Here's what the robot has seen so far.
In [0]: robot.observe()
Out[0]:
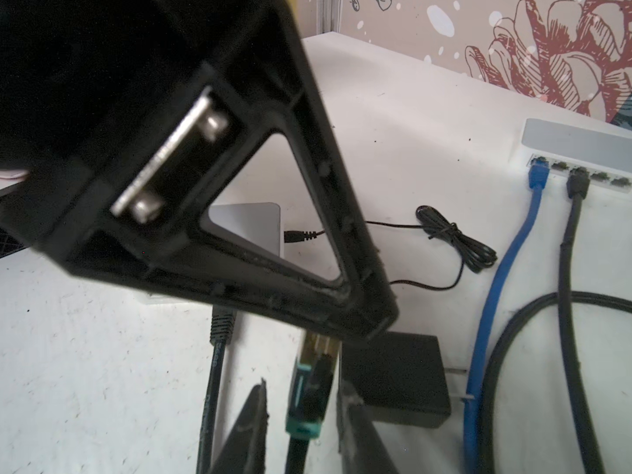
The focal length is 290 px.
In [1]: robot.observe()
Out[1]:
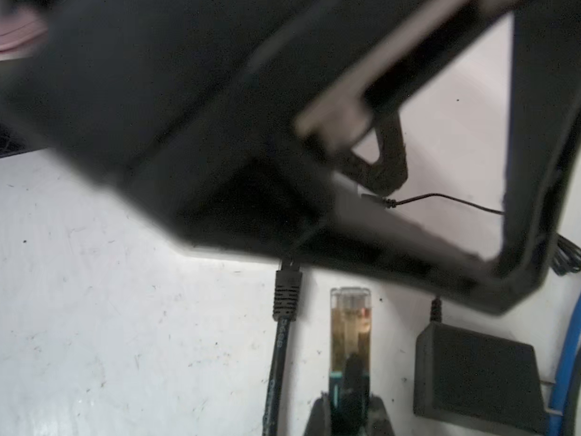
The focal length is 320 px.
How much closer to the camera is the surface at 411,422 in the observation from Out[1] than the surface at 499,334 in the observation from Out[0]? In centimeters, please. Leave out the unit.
5.0
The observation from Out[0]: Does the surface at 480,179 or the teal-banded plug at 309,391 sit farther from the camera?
surface at 480,179
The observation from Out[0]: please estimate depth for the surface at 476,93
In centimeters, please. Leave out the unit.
41.3
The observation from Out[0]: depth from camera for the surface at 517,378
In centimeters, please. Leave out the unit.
16.7
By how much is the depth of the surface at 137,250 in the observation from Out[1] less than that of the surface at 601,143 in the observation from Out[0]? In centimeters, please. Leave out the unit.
9.8
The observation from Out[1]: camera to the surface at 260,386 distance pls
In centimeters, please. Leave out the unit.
14.5
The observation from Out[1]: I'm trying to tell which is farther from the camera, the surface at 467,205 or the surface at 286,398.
surface at 467,205
